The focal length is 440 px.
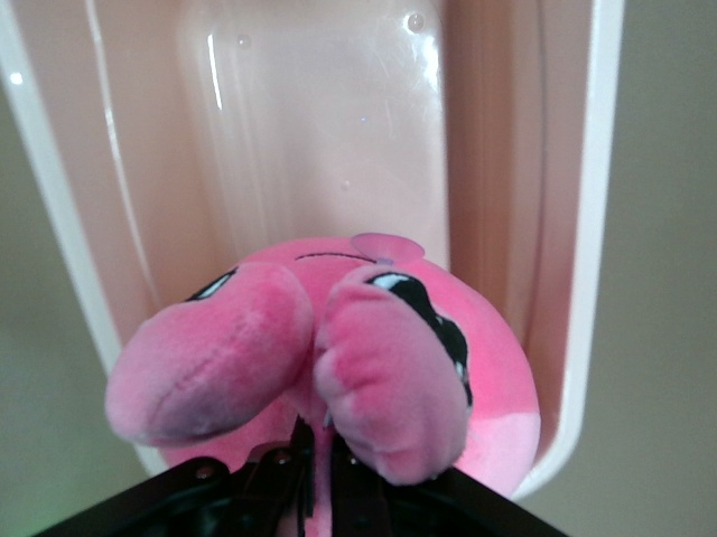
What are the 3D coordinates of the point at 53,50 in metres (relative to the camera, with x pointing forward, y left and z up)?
(0.201, 0.144, 0.103)

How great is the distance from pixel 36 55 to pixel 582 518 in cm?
55.6

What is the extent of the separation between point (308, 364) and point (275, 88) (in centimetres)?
23.2

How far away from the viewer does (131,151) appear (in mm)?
249

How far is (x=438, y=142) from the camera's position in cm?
30.3

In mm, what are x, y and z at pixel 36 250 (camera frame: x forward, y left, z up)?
(339, 256, 16)

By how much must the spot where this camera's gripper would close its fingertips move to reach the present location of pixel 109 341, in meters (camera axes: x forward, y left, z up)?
(0.063, 0.122, 0.022)

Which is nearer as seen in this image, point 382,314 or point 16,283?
point 382,314

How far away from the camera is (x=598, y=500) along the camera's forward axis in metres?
0.421

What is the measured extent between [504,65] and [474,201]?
3.58 inches

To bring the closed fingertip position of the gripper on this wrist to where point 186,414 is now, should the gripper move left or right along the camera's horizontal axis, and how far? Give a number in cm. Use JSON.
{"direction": "left", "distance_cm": 3.1}

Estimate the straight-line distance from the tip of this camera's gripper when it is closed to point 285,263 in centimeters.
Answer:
6.5

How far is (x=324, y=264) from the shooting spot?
15.8 cm

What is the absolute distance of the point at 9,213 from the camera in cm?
32.9

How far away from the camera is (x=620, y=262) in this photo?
13.20 inches

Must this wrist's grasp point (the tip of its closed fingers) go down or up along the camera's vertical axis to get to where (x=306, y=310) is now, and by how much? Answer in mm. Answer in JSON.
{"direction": "up", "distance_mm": 48}

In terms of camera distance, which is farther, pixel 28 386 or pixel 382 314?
pixel 28 386

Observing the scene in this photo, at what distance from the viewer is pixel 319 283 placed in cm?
14.4

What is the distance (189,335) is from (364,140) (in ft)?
0.743

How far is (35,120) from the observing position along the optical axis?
195mm

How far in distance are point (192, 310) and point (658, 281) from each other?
0.359 meters

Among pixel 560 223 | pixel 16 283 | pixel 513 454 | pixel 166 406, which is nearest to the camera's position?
pixel 166 406

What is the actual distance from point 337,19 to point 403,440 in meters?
0.273

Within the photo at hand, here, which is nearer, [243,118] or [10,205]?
[243,118]

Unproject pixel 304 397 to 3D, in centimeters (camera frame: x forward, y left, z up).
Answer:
(12.2, 1.6, -3.6)

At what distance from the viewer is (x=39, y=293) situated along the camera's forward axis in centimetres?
35.2

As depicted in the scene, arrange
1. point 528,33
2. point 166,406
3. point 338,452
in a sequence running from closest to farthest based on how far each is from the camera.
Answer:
point 166,406 < point 338,452 < point 528,33
